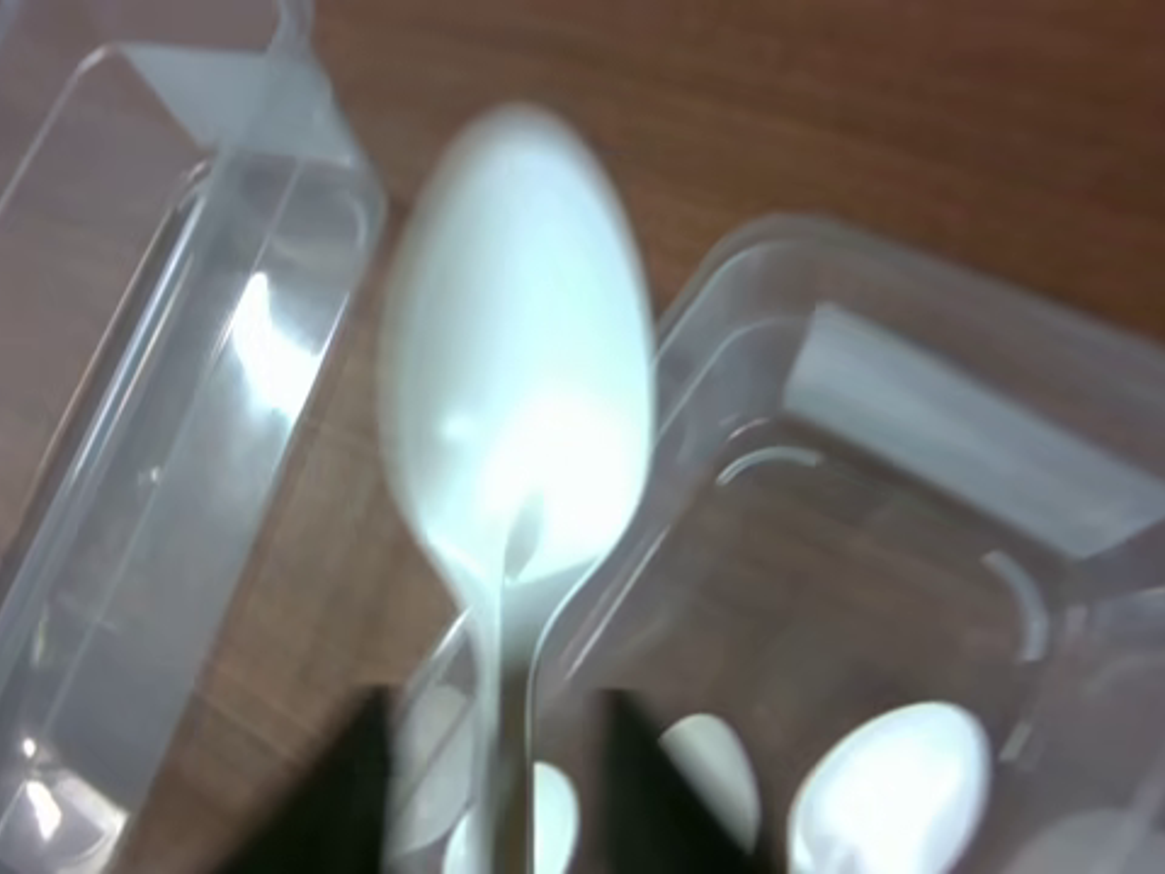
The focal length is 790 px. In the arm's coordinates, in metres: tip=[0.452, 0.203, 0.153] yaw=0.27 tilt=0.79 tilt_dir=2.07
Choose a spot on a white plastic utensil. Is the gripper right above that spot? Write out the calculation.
White plastic utensil: pixel (889, 799)
Where the gripper would land: (616, 717)
Offset right in the picture ≈ 0.073 m
Offset up in the picture ≈ -0.020 m
Picture right, in the arm's axes = (cos(yaw), sin(yaw)) = (cos(0.27), sin(0.27)) = (0.964, 0.267)
Picture up, in the arm's axes = (-sin(yaw), cos(yaw)) = (-0.267, 0.964)
Move = offset right * picture right + offset up * picture up = 0.073 * (0.964, 0.267) + (-0.020) * (-0.267, 0.964) = (0.076, 0.000) m
New position = tip + move = (0.452, 0.203) + (0.076, 0.000) = (0.528, 0.203) m
Distance to move = sqrt(0.076^2 + 0.000^2) = 0.076 m
Lined up (within 0.02 m)? 0.076 >= 0.02, so no
